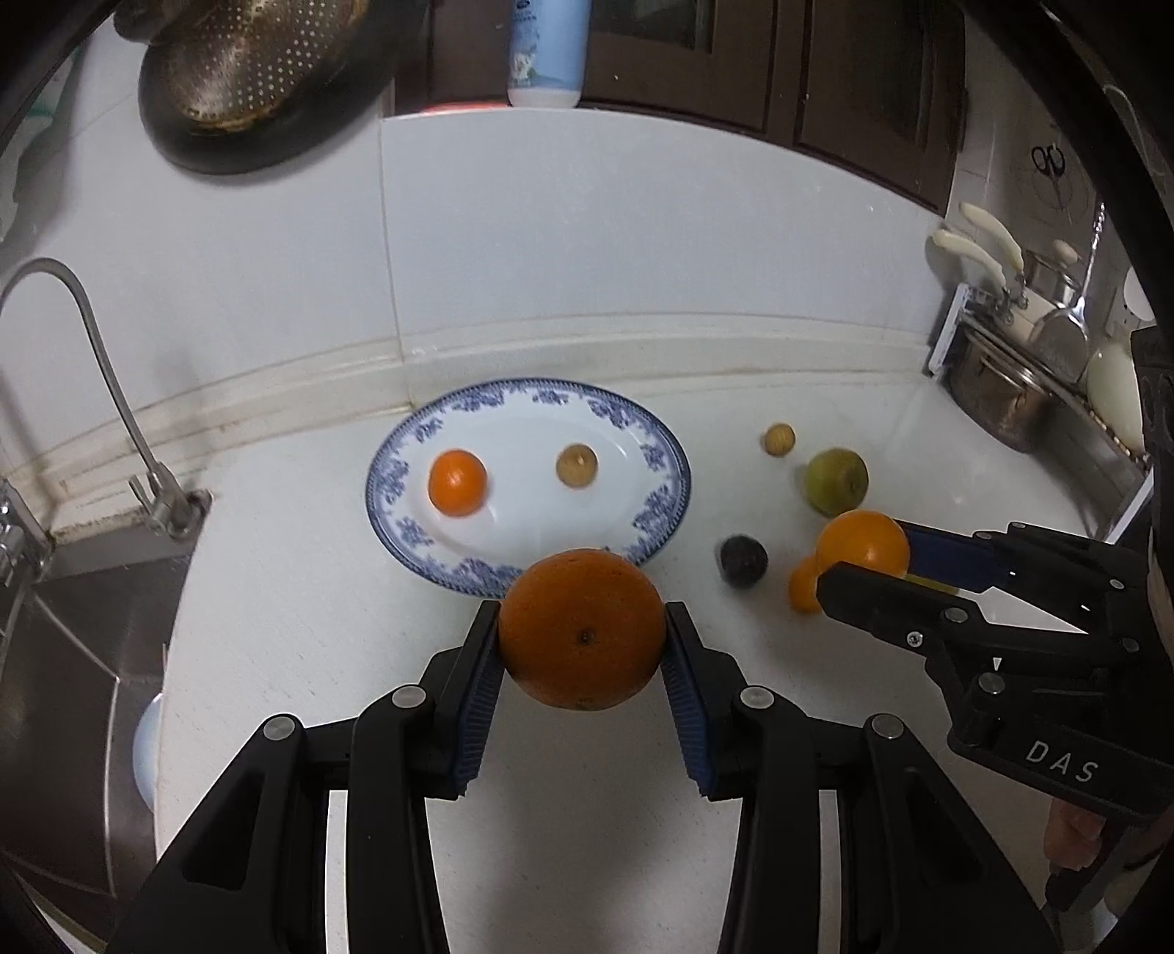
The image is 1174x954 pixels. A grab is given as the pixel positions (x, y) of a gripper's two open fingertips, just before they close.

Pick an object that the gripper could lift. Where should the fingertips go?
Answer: [[749, 451], [798, 440]]

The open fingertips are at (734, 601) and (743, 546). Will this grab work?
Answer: Yes

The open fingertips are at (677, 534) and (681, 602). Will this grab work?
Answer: No

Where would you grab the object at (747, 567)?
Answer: [[712, 543], [769, 593]]

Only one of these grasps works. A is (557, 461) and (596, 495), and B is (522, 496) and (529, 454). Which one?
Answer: A

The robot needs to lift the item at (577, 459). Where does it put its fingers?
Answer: [[539, 463], [615, 489]]

